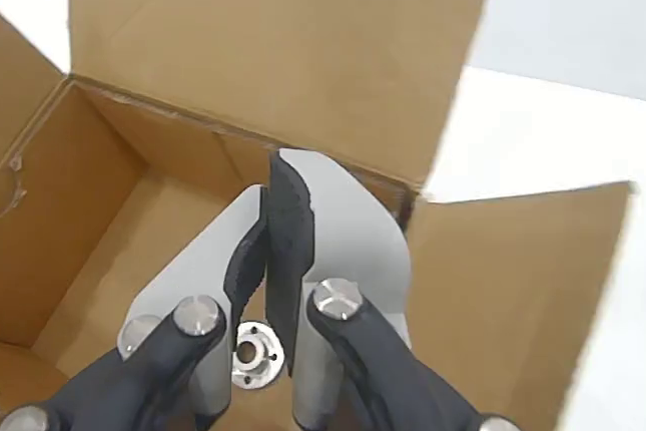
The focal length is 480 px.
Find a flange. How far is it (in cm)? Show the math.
Pixel: (253, 357)
Edge pixels: (258, 322), (258, 389)
Size in the image = 389 - 322 = 67 px
Real size ≈ 5.7 cm
Distance = focal length * real size / size in the image = 480 * 5.7 / 67 = 40.8 cm
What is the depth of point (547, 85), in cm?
46.7
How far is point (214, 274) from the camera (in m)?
0.100
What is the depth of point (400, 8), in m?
0.254
